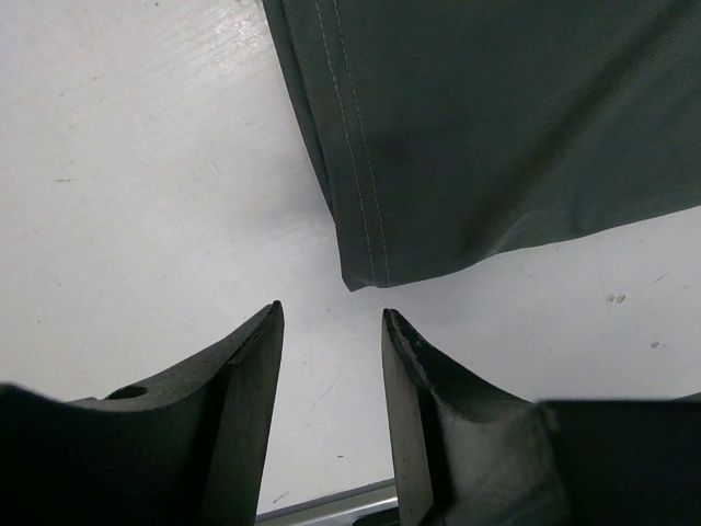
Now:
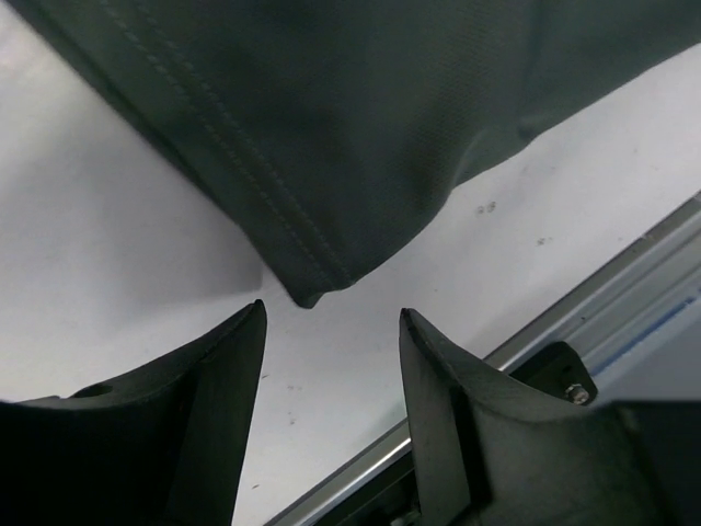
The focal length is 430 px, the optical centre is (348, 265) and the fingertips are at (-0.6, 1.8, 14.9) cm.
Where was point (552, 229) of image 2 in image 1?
[669, 338]
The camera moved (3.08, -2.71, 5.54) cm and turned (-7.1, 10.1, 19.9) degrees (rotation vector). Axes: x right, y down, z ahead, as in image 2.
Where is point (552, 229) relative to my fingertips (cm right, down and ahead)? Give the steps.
Match in image 1: (669, 338)
Lens distortion: small
Corrected for the turn = (669, 338) rotated by (7.1, -10.1, -19.9) degrees = (562, 191)
Parallax in y = 191 - 229 = -38 px
Pixels from centre = 191 - 265 = -74 px
Depth = (focal length · move down - pixels from centre · move ahead) / parallax = (430 · (-2.71) - (-74) · 5.54) / (-38) = (-1165.3 - (-409.96)) / (-38) = -755.34 / (-38) = 19.9 cm
Right of the camera = (x - centre x) · depth / focal length = (552 - 348) · 19.9 / 430 = 9.4 cm
Down from the camera = (y - centre y) · depth / focal length = (229 - 265) · 19.9 / 430 = -1.7 cm
From the fingertips = (right, down, depth) - fingertips = (9.4, -1.7, 19.9) - (-0.6, 1.8, 14.9) = (10.0, -3.5, 5.0) cm
Between the fingers? no
